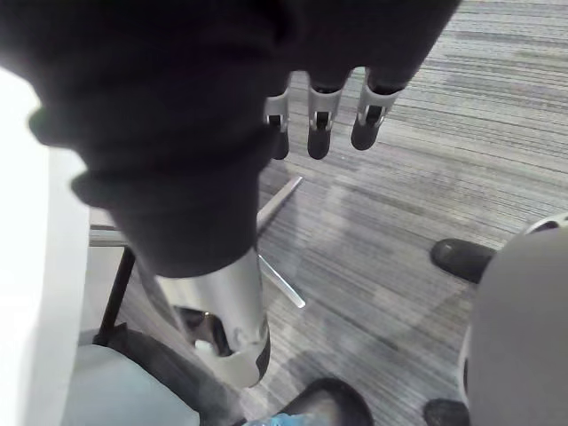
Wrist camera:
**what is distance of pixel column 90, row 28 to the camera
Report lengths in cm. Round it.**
3 cm

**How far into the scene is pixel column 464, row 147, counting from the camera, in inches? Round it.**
21 in

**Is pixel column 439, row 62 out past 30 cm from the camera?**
Yes

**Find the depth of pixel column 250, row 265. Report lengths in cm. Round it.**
6 cm

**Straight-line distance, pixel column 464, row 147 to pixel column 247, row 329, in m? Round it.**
0.63 m

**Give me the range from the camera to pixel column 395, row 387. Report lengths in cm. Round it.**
53 cm

